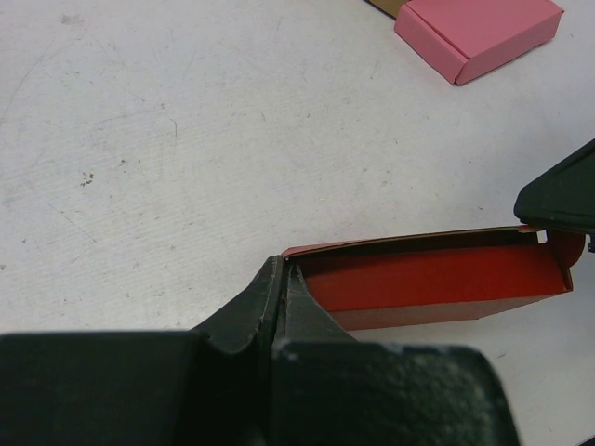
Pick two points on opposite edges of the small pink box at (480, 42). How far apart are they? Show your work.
Actual size ≈ 12.9 cm
Edges: (407, 42), (544, 42)
Size in pixels = 544 - 407 = 137 px
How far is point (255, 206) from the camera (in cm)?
25.3
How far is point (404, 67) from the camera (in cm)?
31.7
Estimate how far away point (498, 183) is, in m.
0.272
